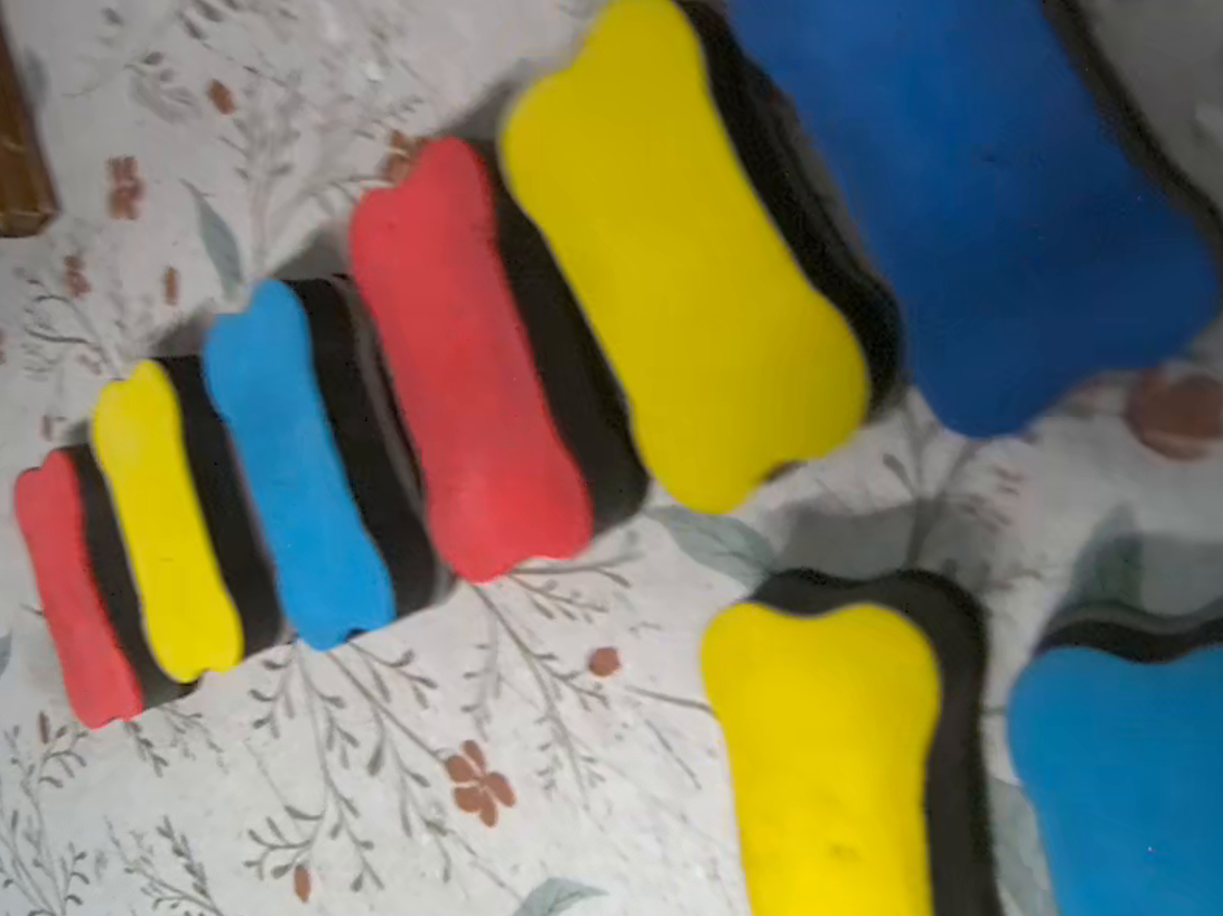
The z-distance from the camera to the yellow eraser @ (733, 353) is 15.3cm.
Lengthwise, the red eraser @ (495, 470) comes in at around 6.6cm.
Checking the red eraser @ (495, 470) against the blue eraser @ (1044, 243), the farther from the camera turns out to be the red eraser.
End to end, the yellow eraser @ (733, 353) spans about 6.6cm.
